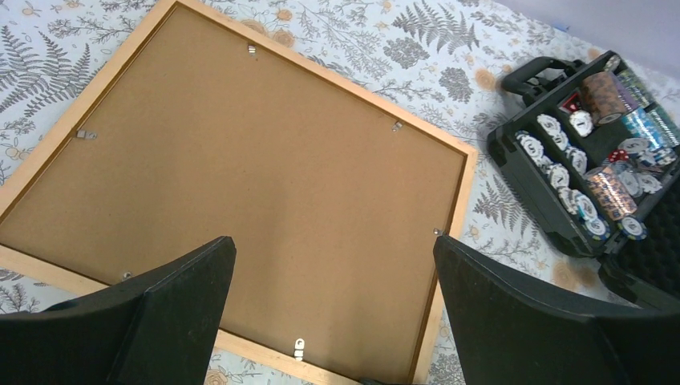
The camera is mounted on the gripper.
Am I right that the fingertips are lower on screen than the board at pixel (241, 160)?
yes
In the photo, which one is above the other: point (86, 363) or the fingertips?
the fingertips
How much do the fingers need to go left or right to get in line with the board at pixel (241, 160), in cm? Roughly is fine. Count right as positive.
-11
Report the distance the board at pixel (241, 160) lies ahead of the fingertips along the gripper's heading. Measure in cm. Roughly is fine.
19
